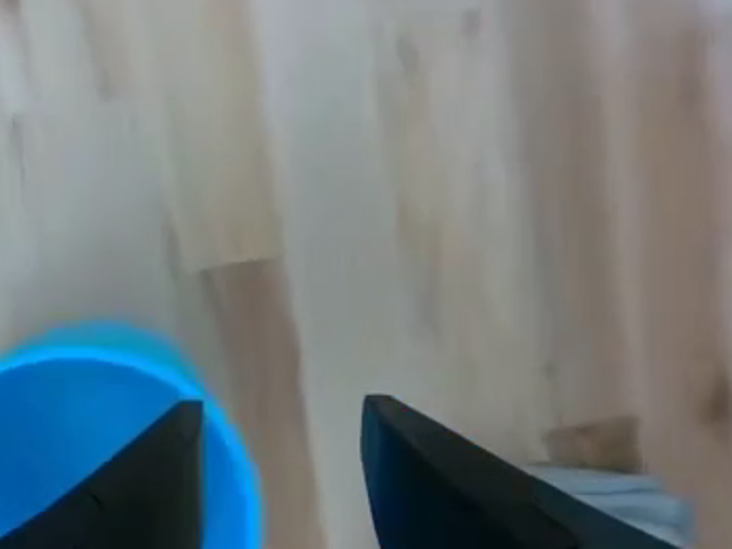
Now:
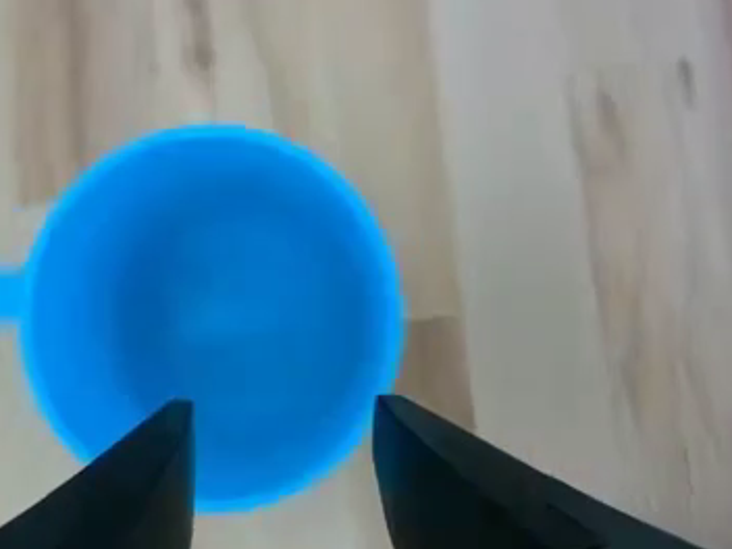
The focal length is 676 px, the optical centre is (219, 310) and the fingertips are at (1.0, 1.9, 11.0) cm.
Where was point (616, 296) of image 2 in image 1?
[418, 229]
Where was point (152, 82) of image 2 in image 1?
out of view
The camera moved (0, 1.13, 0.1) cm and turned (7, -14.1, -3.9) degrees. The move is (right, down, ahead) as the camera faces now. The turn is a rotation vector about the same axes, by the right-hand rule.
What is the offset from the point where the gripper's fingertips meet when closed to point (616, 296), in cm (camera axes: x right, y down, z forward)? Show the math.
Match in image 1: (418, 229)
Lens distortion: small
Corrected for the turn = (418, 229) rotated by (-7, 14.1, 3.9) degrees = (618, 329)
Parallax in y = 329 - 296 = 33 px
Pixels from centre = 329 - 310 = 19 px
Depth = (focal length * move down - pixels from centre * move ahead) / parallax = (676 * 1.13 - 19 * 0.1) / 33 = (763.88 - 1.9) / 33 = 761.98 / 33 = 23.1 cm
Right of the camera = (x - centre x) * depth / focal length = (616 - 219) * 23.1 / 676 = 13.6 cm
Down from the camera = (y - centre y) * depth / focal length = (296 - 310) * 23.1 / 676 = -0.5 cm
Offset = (right, down, depth) - fingertips = (13.6, -0.5, 23.1) - (1.0, 1.9, 11.0) = (12.6, -2.4, 12.1) cm
Between the fingers? no
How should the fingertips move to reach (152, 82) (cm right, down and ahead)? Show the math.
Match in image 1: out of view, so can't triangulate
Estimated depth: about 25.0 cm
Right of the camera = (x - centre x) * depth / focal length = (152 - 219) * 25.0 / 676 = -2.5 cm
Down from the camera = (y - centre y) * depth / focal length = (82 - 310) * 25.0 / 676 = -8.4 cm
Offset = (right, down, depth) - fingertips = (-2.5, -8.4, 25.0) - (1.0, 1.9, 11.0) = (-3.5, -10.3, 14.0) cm
Between the fingers? no
